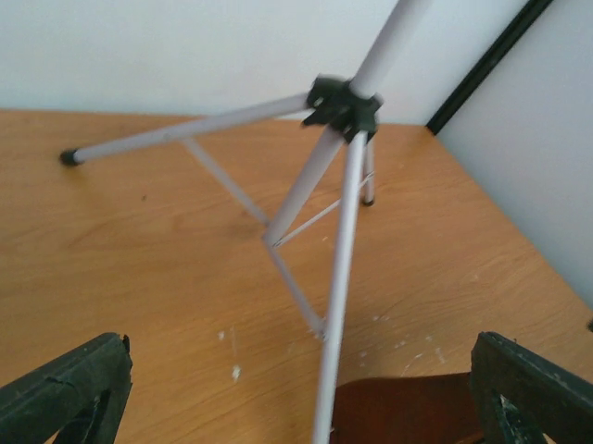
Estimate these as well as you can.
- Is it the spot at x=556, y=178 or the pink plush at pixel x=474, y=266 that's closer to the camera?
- No pink plush in view
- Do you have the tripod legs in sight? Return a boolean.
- True
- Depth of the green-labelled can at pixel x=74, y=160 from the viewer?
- Green-labelled can not found
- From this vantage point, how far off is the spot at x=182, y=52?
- About 18.8 in
